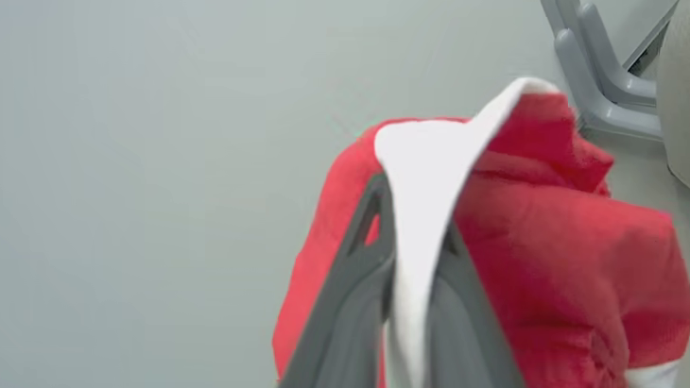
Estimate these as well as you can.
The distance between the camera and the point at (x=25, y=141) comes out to 15.1 inches.
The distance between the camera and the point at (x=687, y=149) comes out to 17.9 inches.
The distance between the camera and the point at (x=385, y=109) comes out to 21.2 inches.
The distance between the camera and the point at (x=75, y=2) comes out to 14.6 inches.
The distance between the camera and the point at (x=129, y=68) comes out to 15.9 inches.
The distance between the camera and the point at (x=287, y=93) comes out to 18.9 inches.
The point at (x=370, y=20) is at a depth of 19.7 inches.
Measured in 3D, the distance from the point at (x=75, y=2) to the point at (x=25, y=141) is 4.7 inches.
